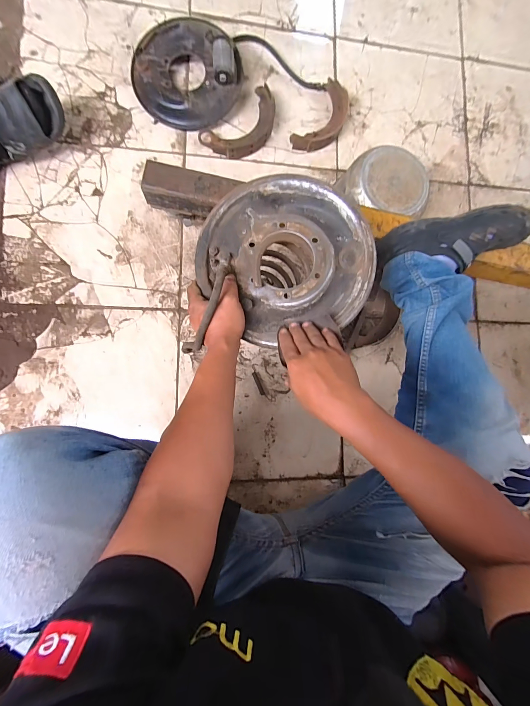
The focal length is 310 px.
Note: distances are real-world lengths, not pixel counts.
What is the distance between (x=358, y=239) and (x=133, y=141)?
659mm

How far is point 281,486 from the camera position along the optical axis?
73.0cm

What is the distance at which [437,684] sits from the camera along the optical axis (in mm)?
213

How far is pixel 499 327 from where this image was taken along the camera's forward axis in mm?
870

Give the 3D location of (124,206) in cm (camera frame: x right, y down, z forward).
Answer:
(-34.1, -35.6, 74.7)

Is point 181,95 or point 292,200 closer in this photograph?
point 292,200

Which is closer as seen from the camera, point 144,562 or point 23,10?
point 144,562

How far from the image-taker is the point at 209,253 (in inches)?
18.83

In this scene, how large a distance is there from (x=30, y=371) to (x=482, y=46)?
153.6 centimetres

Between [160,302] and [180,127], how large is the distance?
1.487 feet

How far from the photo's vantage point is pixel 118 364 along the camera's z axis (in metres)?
0.712

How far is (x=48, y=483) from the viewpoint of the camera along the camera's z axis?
8.80 inches

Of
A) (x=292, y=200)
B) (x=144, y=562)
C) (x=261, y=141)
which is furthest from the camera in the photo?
(x=261, y=141)

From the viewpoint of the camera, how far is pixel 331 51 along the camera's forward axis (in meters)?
0.855

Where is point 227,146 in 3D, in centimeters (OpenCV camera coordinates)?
(-9.3, -51.9, 77.2)

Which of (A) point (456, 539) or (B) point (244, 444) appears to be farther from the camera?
(B) point (244, 444)

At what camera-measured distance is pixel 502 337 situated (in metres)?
0.865

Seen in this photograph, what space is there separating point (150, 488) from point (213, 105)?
0.885m

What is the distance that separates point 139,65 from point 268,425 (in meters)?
0.924

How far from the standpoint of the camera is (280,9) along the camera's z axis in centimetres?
84.5

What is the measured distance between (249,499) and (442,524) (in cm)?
49.7

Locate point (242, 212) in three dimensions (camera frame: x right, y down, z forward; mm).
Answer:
(-36, -224, 487)

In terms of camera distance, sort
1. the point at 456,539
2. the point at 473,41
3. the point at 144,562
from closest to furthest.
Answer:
the point at 144,562 < the point at 456,539 < the point at 473,41
